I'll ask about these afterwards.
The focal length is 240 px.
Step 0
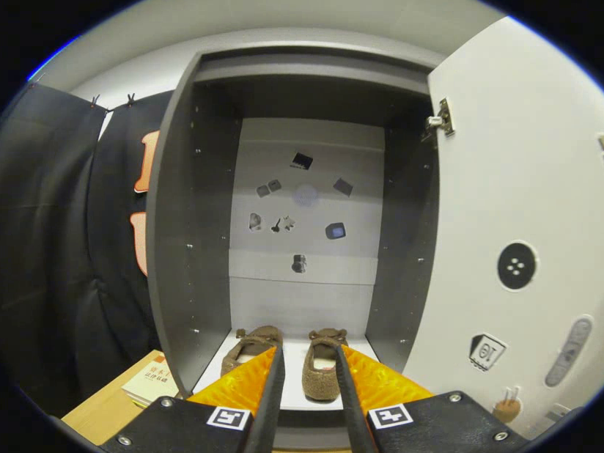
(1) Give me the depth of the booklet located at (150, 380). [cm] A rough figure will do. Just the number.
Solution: 43
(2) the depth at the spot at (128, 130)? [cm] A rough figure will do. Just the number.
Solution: 70
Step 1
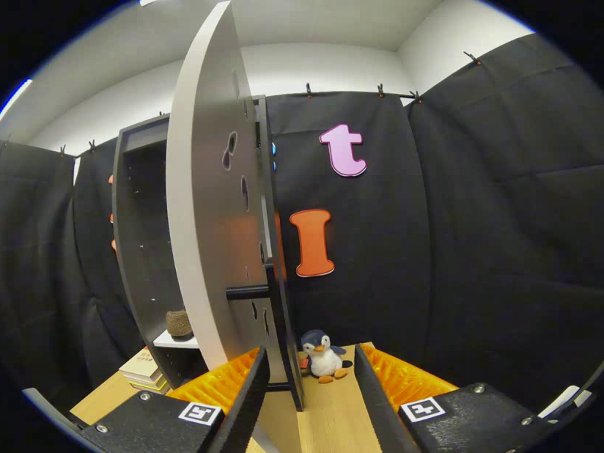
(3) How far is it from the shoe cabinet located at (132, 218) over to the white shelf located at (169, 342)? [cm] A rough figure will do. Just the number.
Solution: 36
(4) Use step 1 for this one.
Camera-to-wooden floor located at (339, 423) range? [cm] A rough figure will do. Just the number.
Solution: 41
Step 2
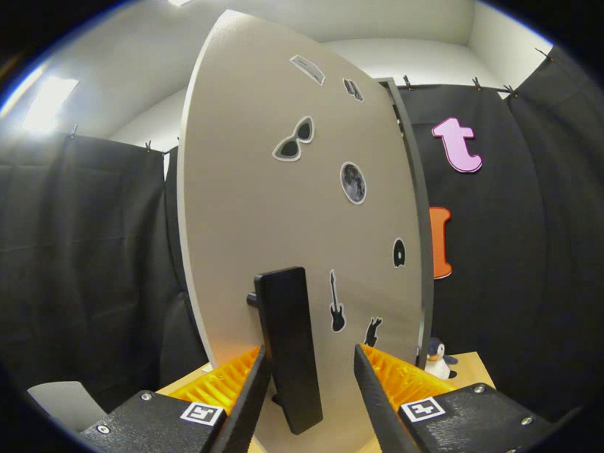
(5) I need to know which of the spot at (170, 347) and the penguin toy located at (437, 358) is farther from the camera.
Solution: spot at (170, 347)
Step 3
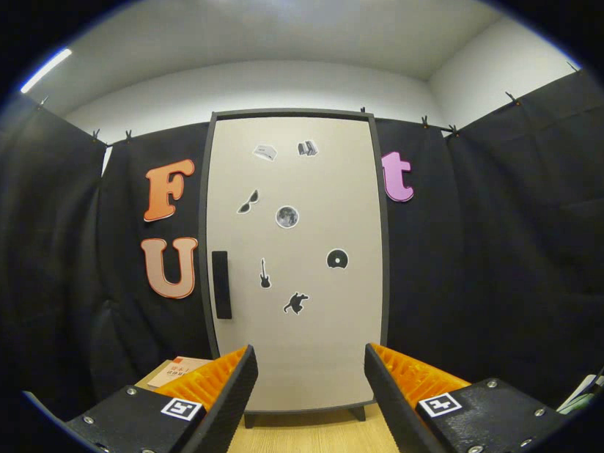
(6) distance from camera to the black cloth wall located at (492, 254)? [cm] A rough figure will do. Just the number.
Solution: 85
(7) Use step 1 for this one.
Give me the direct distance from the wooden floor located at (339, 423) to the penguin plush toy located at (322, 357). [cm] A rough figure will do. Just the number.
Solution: 28
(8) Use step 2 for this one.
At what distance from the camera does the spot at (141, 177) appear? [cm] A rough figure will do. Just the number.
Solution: 104
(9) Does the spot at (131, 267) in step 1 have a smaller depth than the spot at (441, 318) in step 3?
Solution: Yes.
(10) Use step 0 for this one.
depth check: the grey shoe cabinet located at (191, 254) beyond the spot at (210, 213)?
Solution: No.
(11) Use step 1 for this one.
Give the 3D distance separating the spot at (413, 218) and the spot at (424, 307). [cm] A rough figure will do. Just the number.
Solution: 47
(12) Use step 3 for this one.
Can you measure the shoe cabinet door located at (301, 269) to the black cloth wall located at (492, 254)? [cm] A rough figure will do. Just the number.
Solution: 98
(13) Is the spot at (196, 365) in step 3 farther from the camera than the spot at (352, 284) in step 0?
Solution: Yes.
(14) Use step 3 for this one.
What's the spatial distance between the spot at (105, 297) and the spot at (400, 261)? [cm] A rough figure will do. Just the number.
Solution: 140
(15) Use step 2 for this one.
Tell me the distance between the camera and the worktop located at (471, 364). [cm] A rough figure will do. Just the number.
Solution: 55
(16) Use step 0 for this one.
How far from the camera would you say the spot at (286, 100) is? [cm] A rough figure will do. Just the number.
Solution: 41
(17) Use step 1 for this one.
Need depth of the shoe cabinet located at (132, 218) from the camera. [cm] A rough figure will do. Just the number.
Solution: 49
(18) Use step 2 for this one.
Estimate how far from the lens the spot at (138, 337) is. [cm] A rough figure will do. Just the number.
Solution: 81
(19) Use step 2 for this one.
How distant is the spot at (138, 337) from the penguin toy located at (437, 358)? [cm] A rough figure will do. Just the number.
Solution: 122
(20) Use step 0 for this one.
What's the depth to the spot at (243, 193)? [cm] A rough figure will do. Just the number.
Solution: 54
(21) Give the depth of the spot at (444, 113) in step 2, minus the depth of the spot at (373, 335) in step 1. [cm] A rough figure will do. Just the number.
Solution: -17
